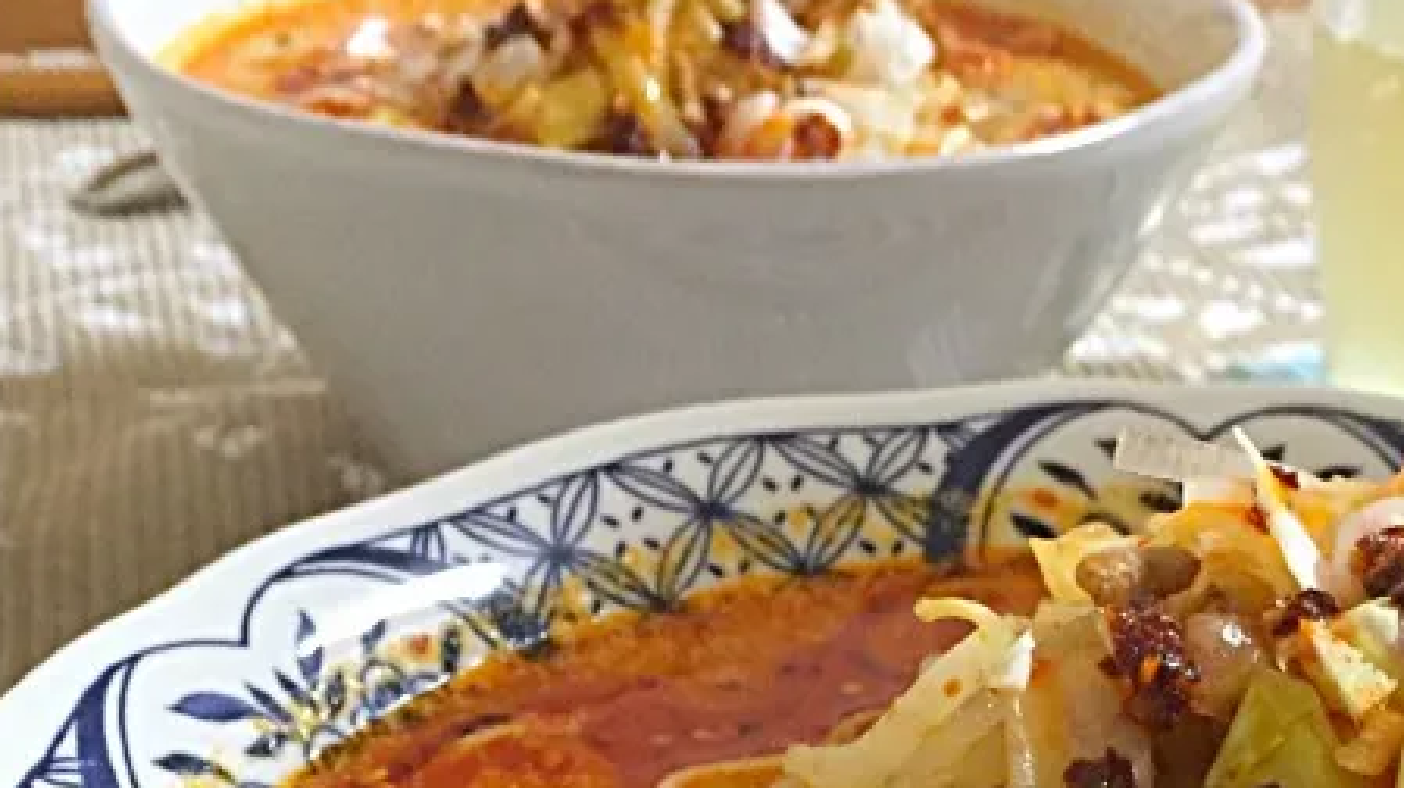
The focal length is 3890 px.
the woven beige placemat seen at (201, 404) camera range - 67 cm
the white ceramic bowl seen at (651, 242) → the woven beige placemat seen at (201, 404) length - 14 cm
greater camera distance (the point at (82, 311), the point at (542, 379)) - the point at (82, 311)
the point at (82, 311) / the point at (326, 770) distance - 24 cm
